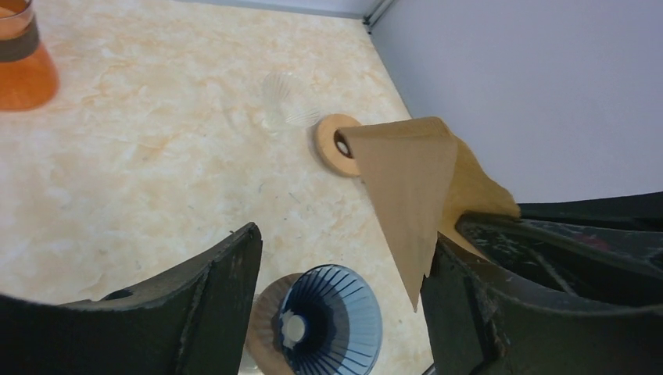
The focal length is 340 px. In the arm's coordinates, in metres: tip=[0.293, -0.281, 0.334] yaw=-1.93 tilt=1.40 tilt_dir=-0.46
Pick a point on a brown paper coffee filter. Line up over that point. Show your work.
Brown paper coffee filter: at (429, 183)
Where the gripper would land: (198, 318)
Gap right in the image ≈ 0.015 m
Gap up in the image ≈ 0.007 m
Image right, in the arm's axes = (cos(yaw), sin(yaw)) = (cos(-1.93), sin(-1.93)) = (-0.352, -0.936)
Image up, in the arm's axes = (-sin(yaw), cos(yaw)) = (0.936, -0.352)
Move = gap right * image right + gap up * image up = 0.015 * (-0.352, -0.936) + 0.007 * (0.936, -0.352) = (0.001, -0.017) m
Target = tip + move = (0.293, -0.281) + (0.001, -0.017) = (0.294, -0.298) m
Length of the move = sqrt(0.001^2 + (-0.017)^2) = 0.017 m
Already lined up (within 0.02 m)? 0.017 < 0.02, so yes
